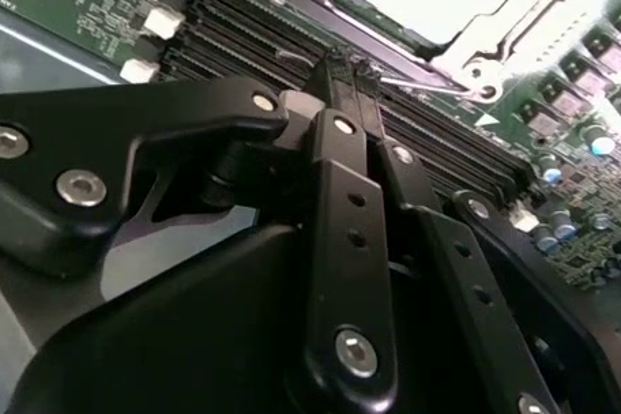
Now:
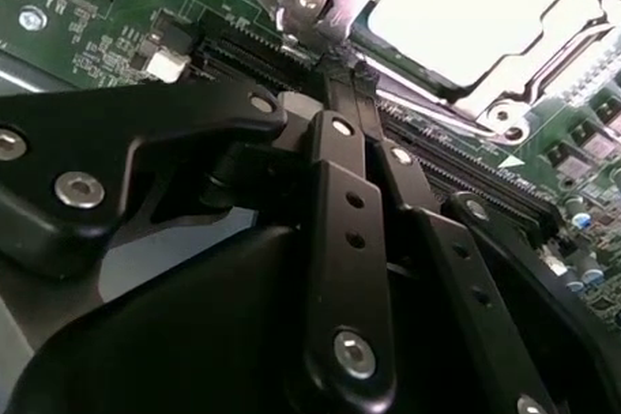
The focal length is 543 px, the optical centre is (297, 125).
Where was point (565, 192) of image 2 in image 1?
[538, 150]
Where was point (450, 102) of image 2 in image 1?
[427, 61]
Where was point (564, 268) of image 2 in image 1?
[537, 223]
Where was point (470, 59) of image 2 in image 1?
[444, 17]
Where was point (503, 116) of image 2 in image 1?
[477, 73]
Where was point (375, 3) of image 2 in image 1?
out of view
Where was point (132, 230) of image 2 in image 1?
on the gripper
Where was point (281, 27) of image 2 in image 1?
out of view
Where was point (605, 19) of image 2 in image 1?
out of view
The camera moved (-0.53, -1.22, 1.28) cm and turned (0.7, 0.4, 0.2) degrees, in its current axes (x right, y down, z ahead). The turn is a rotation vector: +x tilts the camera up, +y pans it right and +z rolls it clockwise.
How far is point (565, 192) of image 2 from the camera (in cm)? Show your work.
Same point in image 1: (538, 150)
Lens distortion: small
With the camera's turn undone = (538, 150) rotated by (-0.7, -0.4, -0.2) degrees = (534, 156)
Disparity in y = 156 − 192 = -36 px
Pixels from centre = 156 − 125 = 31 px
Depth = (focal length × move down − pixels from centre × move ahead) ÷ disparity = (543 × (-1.22) − 31 × 1.28) ÷ (-36) = (-662.46 − 39.68) ÷ (-36) = -702.14 ÷ (-36) = 19.5 cm
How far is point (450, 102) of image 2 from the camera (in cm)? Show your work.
Same point in image 1: (427, 61)
Lens distortion: small
With the camera's turn undone = (427, 61) rotated by (-0.7, -0.4, -0.2) degrees = (423, 67)
Disparity in y = 67 − 102 = -35 px
Pixels from centre = 67 − 125 = -58 px
Depth = (focal length × move down − pixels from centre × move ahead) ÷ disparity = (543 × (-1.22) − (-58) × 1.28) ÷ (-35) = (-662.46 − (-74.24)) ÷ (-35) = -588.22 ÷ (-35) = 16.8 cm
